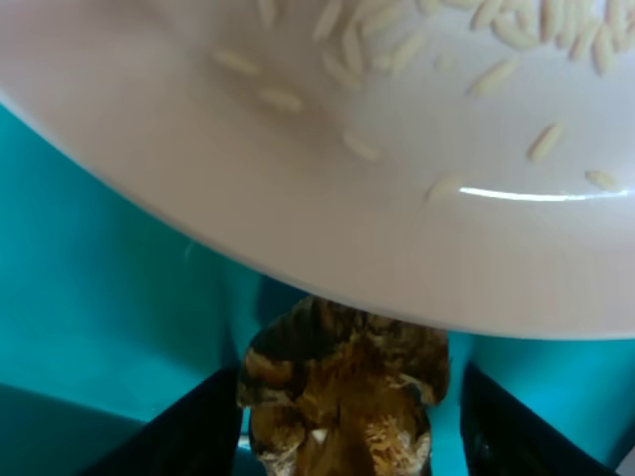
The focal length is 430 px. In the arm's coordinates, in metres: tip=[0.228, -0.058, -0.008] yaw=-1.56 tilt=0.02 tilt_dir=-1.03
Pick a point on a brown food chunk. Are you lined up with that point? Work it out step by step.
Brown food chunk: at (345, 389)
Where the gripper would land: (349, 385)
Offset right in the image ≈ -0.001 m
Offset up in the image ≈ 0.015 m
Image right, in the arm's axes = (cos(yaw), sin(yaw)) = (cos(-1.56), sin(-1.56)) = (0.011, -1.000)
Image up, in the arm's axes = (-sin(yaw), cos(yaw)) = (1.000, 0.011)
Move = offset right × image right + offset up × image up = -0.001 × (0.011, -1.000) + 0.015 × (1.000, 0.011) = (0.015, 0.001) m
New position = tip + move = (0.228, -0.058) + (0.015, 0.001) = (0.243, -0.057) m
Distance to move = √(0.015² + 0.001²) = 0.015 m
Lined up (within 0.02 m)? 0.015 < 0.02, so yes
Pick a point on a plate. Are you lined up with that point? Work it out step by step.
Plate: at (459, 238)
Where the gripper would land: (349, 385)
Offset right in the image ≈ 0.017 m
Offset up in the image ≈ 0.043 m
Image right, in the arm's axes = (cos(yaw), sin(yaw)) = (cos(-1.56), sin(-1.56)) = (0.011, -1.000)
Image up, in the arm's axes = (-sin(yaw), cos(yaw)) = (1.000, 0.011)
Move = offset right × image right + offset up × image up = 0.017 × (0.011, -1.000) + 0.043 × (1.000, 0.011) = (0.043, -0.017) m
New position = tip + move = (0.228, -0.058) + (0.043, -0.017) = (0.271, -0.075) m
Distance to move = √(0.043² + (-0.017)²) = 0.046 m
Lined up (within 0.02 m)? 0.046 ≥ 0.02, so no
